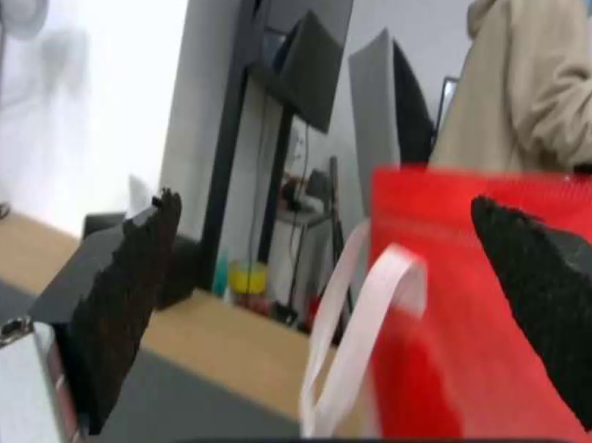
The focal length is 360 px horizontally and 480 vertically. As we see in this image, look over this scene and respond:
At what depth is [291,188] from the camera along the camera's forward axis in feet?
7.02

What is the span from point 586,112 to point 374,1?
2.31m

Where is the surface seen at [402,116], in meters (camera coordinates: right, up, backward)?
(0.497, 0.366, -1.648)

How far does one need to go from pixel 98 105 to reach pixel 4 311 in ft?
1.55

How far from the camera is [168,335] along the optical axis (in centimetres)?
62.8

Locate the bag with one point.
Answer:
(491, 308)

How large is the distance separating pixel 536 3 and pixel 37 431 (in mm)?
1173

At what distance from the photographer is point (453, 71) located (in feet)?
8.70

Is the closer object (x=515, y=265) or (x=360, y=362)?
(x=515, y=265)

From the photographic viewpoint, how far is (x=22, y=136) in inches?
37.88

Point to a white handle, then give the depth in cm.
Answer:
(358,324), 20.6 cm

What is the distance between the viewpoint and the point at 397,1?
277.6cm

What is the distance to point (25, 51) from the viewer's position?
3.118ft

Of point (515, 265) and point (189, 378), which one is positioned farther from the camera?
point (189, 378)

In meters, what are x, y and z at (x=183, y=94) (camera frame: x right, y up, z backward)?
(-0.277, 0.236, -0.882)

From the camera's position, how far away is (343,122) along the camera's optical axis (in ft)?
9.70

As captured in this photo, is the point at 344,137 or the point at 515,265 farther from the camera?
the point at 344,137

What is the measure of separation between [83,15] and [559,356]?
1.09m

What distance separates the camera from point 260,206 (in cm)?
140.2
